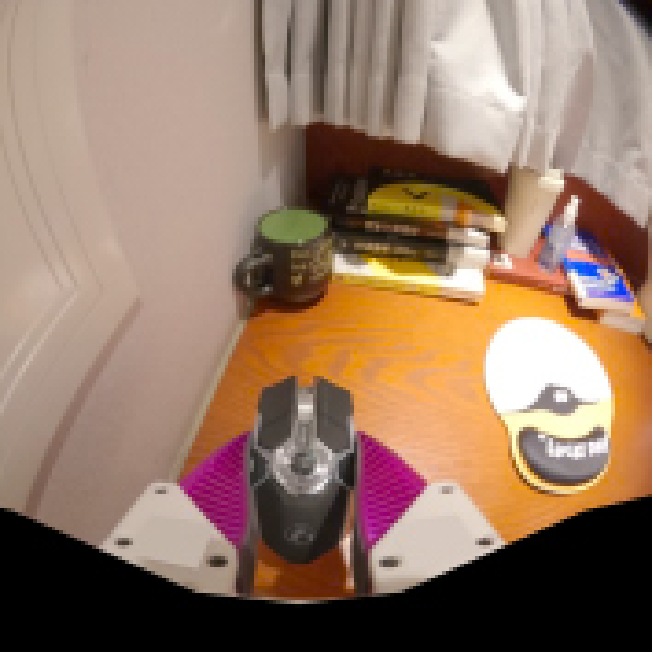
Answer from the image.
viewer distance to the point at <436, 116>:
25.4 cm
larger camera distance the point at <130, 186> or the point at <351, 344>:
The point at <351, 344>
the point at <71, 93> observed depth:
7.6 cm
